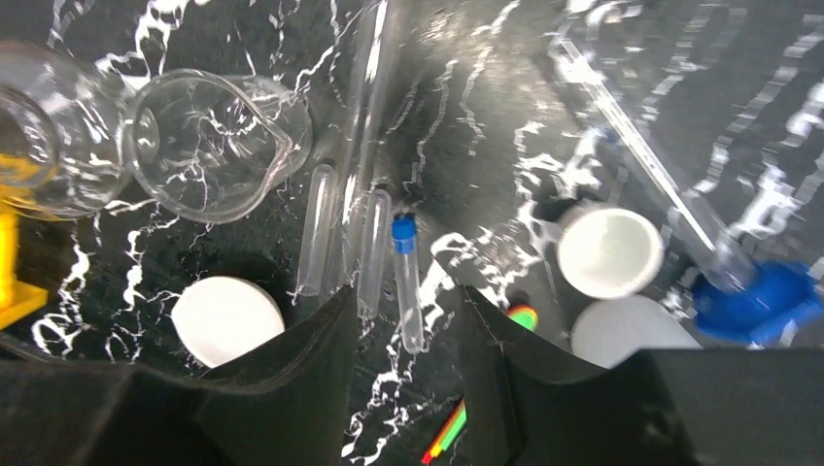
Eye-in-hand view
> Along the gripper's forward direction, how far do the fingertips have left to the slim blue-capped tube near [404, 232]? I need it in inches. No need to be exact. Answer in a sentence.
Along the tool axis, the slim blue-capped tube near [404, 232] sits beyond the tool tip by 3 inches.
